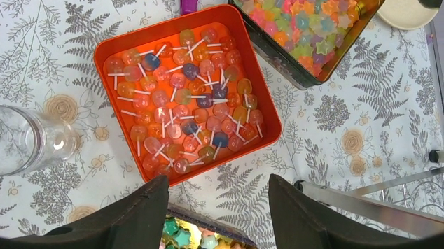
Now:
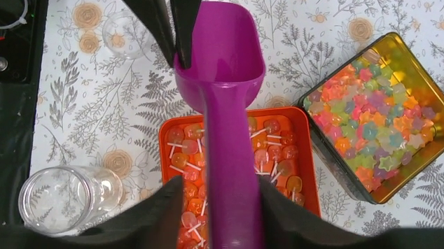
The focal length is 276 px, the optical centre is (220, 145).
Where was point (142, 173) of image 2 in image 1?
[91, 112]
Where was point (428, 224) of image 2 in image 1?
[368, 97]
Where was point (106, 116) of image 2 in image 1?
[32, 62]
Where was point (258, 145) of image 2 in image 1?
[200, 56]
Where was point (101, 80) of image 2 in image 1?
[12, 23]
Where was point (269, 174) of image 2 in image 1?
[219, 82]
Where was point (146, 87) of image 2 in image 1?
[66, 21]
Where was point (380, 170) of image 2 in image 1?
[318, 55]
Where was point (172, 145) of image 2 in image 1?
[114, 76]
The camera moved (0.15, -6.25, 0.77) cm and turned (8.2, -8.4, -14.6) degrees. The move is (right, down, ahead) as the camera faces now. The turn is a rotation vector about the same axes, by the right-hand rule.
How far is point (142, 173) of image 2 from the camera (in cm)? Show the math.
Same point in image 1: (91, 112)
Lens distortion: small
With the camera's turn undone = (91, 112) rotated by (-8.2, 8.4, 14.6) degrees = (145, 128)
Shift in y = 128 - 173 = -45 px
Pixels from centre = 128 - 145 = -17 px
Depth = (focal length * move down - pixels from centre * move ahead) / shift = (276 * (-6.25) - (-17) * 0.77) / (-45) = (-1725 - (-13.09)) / (-45) = -1711.91 / (-45) = 38.0 cm
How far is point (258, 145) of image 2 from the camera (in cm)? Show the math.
Same point in image 1: (200, 56)
Lens distortion: small
With the camera's turn undone = (200, 56) rotated by (-8.2, 8.4, 14.6) degrees = (258, 100)
Shift in y = 100 - 145 = -45 px
Pixels from centre = 100 - 145 = -45 px
Depth = (focal length * move down - pixels from centre * move ahead) / shift = (276 * (-6.25) - (-45) * 0.77) / (-45) = (-1725 - (-34.65)) / (-45) = -1690.35 / (-45) = 37.6 cm
